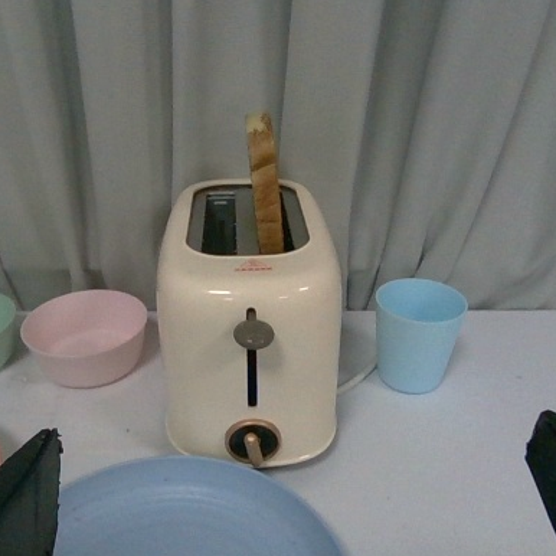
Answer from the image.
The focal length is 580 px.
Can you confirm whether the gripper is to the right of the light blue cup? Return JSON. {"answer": false}
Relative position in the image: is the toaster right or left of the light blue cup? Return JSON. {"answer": "left"}
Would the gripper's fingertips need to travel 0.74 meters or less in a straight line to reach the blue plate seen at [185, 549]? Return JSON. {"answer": true}
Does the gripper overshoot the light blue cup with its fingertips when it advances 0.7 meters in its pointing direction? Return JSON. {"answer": true}
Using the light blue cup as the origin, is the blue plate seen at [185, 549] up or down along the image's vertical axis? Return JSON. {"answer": "down"}
